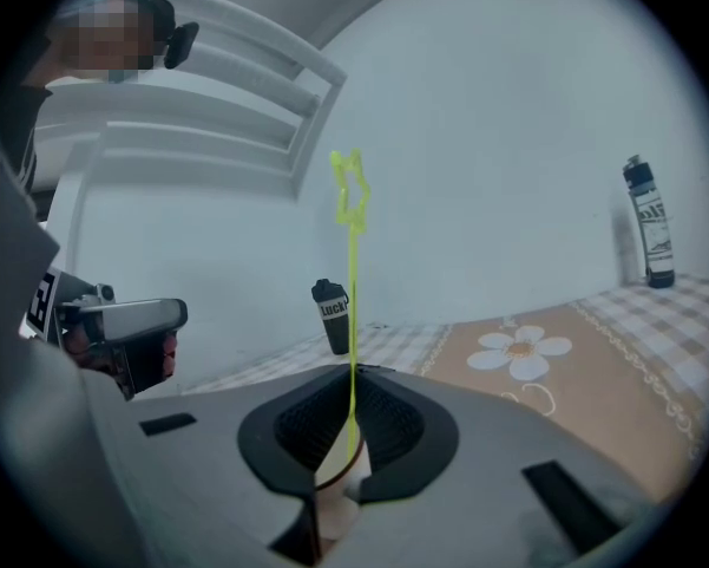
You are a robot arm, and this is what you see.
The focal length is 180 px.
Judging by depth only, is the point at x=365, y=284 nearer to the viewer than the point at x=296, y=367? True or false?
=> False
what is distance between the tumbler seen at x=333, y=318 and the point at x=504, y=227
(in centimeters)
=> 50.6
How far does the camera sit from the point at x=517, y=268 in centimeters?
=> 35.4
